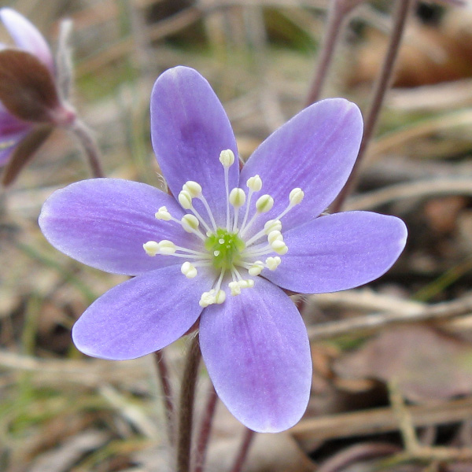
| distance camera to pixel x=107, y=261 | 6 cm |
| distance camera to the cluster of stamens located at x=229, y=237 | 7 cm |
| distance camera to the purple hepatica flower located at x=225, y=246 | 7 cm |
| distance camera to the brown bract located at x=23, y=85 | 7 cm |
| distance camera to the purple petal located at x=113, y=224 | 6 cm |
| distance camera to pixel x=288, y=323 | 6 cm |
